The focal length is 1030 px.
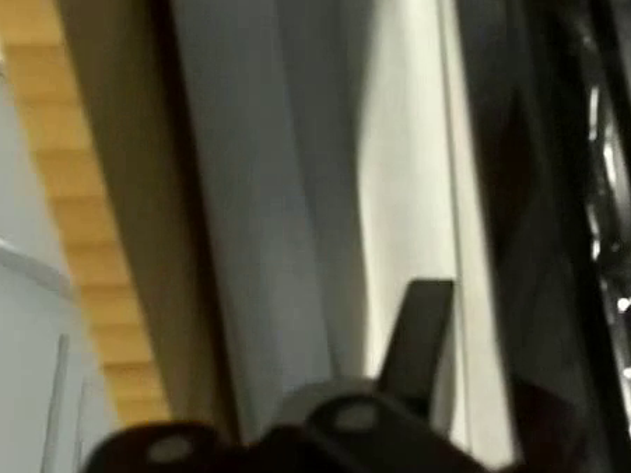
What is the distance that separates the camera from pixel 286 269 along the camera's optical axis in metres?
0.168

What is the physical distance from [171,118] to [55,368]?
542 millimetres

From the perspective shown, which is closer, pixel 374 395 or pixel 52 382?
pixel 374 395

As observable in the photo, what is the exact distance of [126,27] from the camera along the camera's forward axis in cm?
14.2

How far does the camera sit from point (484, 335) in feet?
0.557

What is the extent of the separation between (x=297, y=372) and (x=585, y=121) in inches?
2.52

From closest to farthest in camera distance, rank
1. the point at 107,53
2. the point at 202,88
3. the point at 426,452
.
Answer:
the point at 426,452, the point at 107,53, the point at 202,88

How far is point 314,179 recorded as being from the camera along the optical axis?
163 millimetres

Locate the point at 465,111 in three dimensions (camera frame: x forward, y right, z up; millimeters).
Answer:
(156, 23, 19)

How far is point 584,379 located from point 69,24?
0.106 metres

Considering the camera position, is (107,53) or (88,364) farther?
(88,364)

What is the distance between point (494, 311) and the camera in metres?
0.170

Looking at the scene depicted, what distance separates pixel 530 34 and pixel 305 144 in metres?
0.040

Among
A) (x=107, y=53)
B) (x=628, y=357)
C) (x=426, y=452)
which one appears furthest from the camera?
(x=628, y=357)

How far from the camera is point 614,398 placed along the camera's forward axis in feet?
0.590

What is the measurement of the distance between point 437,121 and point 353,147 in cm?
1.4

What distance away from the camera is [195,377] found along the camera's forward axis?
16.4 centimetres

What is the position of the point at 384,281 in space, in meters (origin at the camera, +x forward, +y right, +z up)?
(0.169, 0.011, -0.007)

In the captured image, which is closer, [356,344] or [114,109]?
[114,109]

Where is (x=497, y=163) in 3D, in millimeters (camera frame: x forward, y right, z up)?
(169, 30, 12)

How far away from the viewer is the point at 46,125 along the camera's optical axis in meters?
0.130

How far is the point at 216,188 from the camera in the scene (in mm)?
163

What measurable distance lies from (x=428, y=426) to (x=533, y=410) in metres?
0.076
